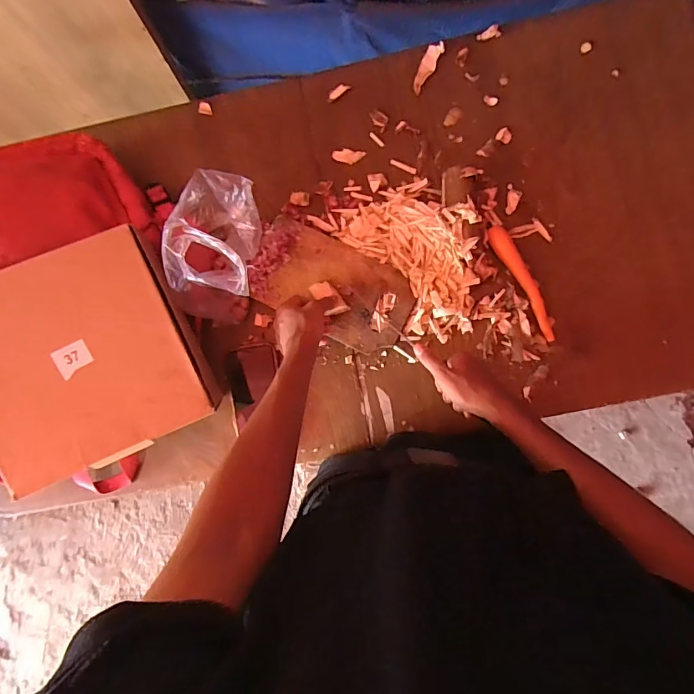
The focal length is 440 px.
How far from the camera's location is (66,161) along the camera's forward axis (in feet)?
2.062

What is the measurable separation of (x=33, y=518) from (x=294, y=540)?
4.975 feet

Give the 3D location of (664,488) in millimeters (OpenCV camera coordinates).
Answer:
(962, 428, 1328)

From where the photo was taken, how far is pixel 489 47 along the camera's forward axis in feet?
2.251

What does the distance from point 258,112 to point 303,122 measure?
81mm

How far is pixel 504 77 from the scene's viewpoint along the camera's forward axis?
2.236 feet

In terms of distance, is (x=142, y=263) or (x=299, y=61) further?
(x=299, y=61)

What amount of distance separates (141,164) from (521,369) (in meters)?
0.701

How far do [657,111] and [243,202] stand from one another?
2.080 feet

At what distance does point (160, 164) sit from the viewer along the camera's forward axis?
28.97 inches

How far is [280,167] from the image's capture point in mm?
714

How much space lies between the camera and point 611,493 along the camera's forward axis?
15.13 inches

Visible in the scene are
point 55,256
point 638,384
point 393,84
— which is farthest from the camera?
point 393,84

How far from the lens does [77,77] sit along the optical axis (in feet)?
3.151

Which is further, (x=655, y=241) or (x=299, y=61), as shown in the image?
(x=299, y=61)

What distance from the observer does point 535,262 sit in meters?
0.671

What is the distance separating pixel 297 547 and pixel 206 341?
420 millimetres

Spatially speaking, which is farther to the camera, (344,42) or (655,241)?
(344,42)

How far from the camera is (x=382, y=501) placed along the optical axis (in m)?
0.357

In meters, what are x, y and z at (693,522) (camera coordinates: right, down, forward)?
(1.033, 0.524, 1.308)

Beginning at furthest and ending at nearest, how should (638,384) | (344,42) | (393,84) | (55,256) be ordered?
(344,42), (393,84), (638,384), (55,256)

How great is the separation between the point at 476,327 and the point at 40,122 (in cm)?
115.6

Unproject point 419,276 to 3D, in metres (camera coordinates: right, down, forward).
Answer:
(0.108, -0.105, 0.651)
